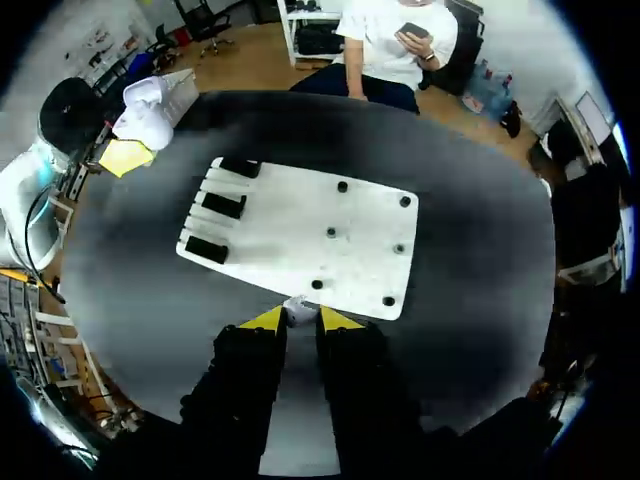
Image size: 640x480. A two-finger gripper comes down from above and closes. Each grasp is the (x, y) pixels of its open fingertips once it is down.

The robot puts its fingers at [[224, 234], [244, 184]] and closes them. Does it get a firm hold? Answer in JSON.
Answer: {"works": true}

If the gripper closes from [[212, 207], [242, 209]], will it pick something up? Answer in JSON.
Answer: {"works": false, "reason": "too_narrow"}

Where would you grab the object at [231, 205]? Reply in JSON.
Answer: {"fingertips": [[223, 225], [230, 192]]}

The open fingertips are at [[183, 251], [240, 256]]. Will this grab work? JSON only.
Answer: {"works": true}

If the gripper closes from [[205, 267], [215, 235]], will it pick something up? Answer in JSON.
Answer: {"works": true}

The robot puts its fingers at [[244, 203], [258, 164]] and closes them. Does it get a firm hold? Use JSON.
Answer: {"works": false, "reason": "blocked"}

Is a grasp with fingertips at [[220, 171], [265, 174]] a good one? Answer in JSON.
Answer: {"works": true}

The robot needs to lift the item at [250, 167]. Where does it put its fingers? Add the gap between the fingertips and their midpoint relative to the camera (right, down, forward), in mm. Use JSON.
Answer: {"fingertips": [[237, 182], [247, 159]], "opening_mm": 39, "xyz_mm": [-90, -86, 274]}

